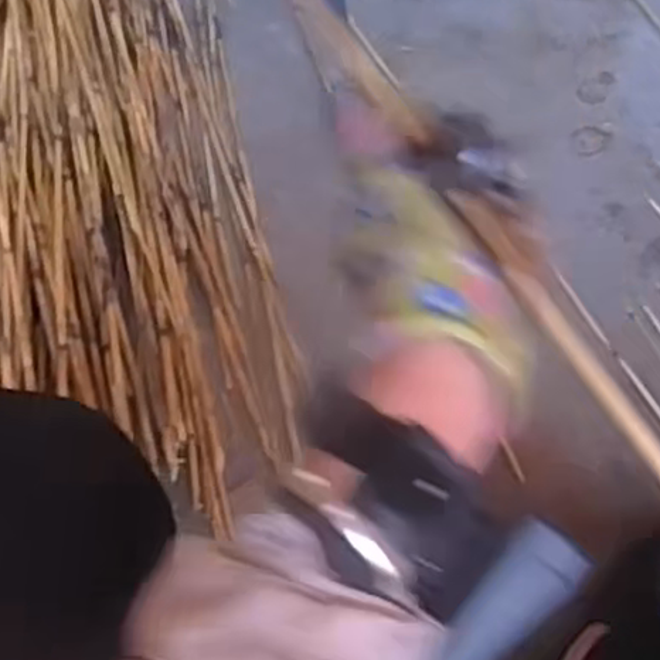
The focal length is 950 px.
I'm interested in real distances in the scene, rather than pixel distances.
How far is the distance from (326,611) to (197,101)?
86.2 centimetres

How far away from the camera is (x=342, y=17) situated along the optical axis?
3.757ft

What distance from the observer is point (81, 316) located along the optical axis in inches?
35.33

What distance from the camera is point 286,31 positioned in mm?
1128

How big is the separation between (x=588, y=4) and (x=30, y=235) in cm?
70.9

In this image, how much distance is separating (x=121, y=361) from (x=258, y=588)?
2.083 ft

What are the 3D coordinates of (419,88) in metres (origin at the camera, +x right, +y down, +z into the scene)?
(0.111, -0.296, 1.149)

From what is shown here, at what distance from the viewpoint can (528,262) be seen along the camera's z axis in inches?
14.07

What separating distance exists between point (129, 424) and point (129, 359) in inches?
2.42

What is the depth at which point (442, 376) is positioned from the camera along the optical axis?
33.0 centimetres

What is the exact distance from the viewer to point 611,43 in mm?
1110

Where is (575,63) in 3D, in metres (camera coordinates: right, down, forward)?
(0.297, -0.324, 1.111)

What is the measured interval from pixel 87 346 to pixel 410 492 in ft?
2.031

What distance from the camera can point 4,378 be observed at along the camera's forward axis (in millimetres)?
822

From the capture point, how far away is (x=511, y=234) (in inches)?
14.27

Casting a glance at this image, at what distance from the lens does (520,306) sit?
1.145 ft

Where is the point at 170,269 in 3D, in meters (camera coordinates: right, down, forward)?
(-0.150, -0.059, 0.943)
